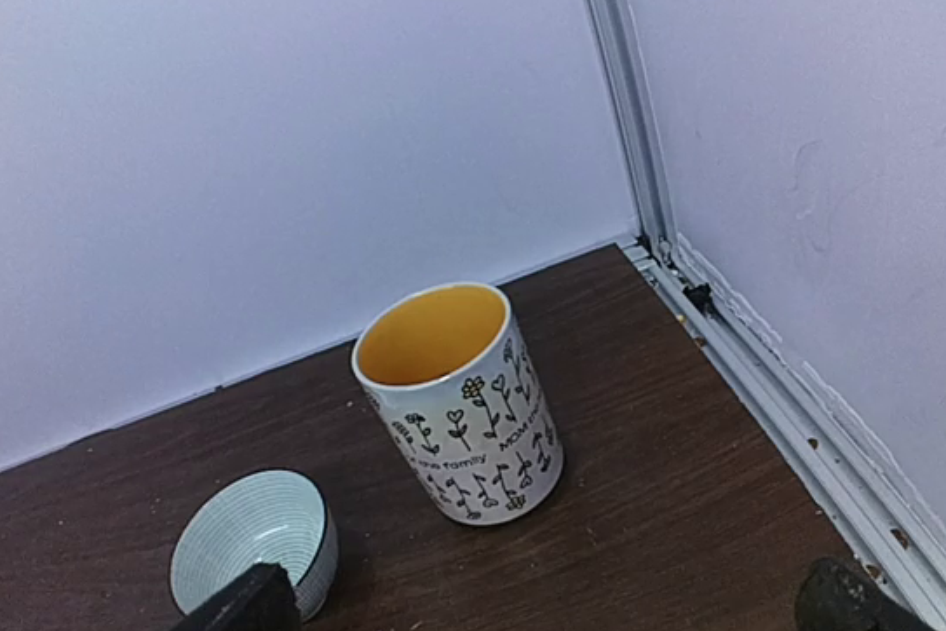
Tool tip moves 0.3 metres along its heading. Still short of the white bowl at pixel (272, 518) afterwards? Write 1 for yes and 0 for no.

0

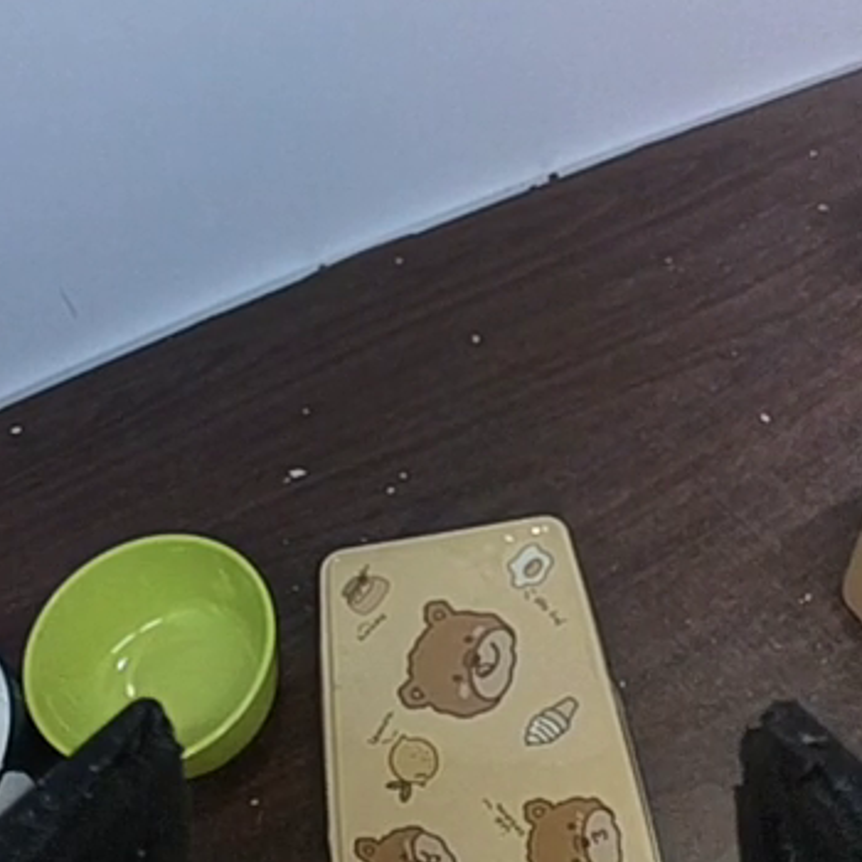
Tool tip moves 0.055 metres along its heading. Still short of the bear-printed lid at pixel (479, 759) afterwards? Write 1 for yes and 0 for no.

1

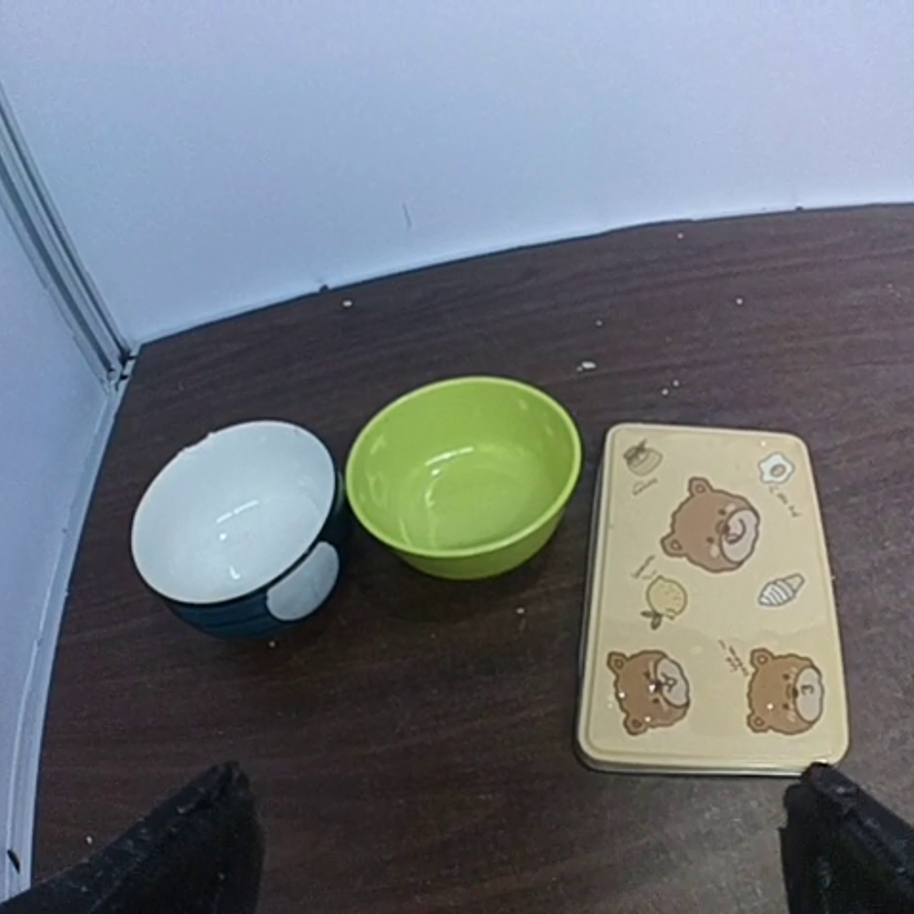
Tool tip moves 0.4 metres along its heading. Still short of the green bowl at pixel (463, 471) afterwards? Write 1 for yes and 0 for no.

0

